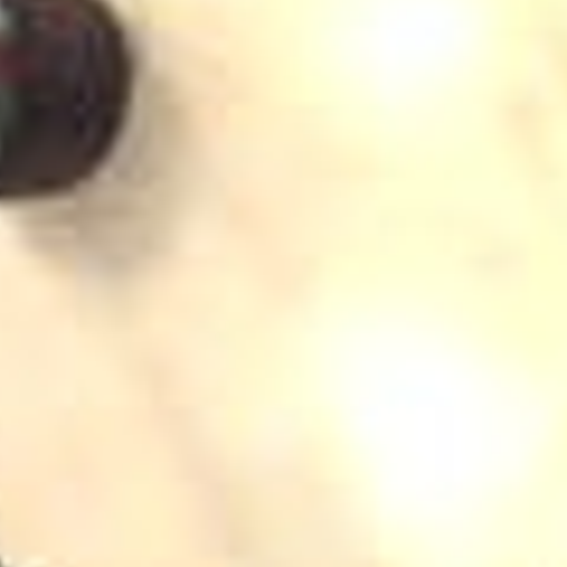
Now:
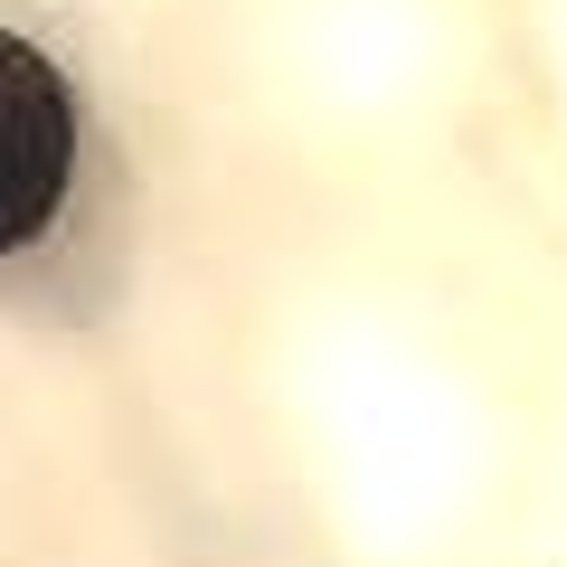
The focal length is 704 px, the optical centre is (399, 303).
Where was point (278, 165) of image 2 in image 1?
[328, 125]
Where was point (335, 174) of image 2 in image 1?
[383, 137]
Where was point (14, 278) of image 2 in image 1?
[63, 223]
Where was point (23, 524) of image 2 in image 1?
[52, 469]
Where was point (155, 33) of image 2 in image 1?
out of view
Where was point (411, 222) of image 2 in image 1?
[454, 186]
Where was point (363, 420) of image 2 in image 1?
[396, 380]
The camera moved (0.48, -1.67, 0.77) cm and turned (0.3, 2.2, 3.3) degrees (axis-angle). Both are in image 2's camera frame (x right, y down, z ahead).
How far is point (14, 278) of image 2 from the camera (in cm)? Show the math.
In image 1: (63, 223)
Lens distortion: too large to triangulate
Depth by eye ≈ 35.0 cm
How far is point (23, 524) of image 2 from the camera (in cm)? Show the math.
In image 1: (52, 469)
Lens distortion: too large to triangulate
Depth by eye ≈ 38.6 cm
